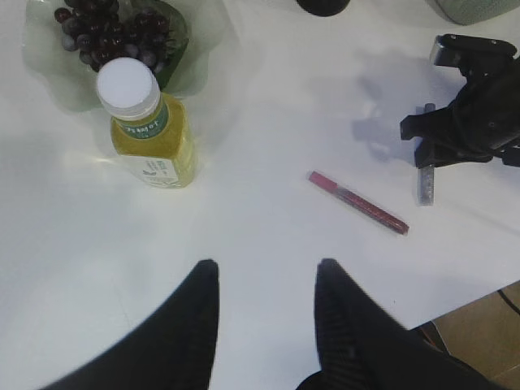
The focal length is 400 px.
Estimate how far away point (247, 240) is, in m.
0.461
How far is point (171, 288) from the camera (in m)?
0.443
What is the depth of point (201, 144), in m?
0.484
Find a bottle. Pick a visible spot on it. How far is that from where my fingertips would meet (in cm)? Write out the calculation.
Where the fingertips would meet: pixel (268, 286), depth ≈ 12.0 cm
Bottle: pixel (152, 141), depth ≈ 33.2 cm
Forward = object depth − fingertip depth = 33.2 − 12.0 = 21.2 cm
Right of the fingertips ≈ -9.2 cm
Down from the fingertips ≈ -6.4 cm
Straight-line distance = √(forward² + right² + down²) = √(21.2² + (-9.2)² + (-6.4)²) = 24.0 cm
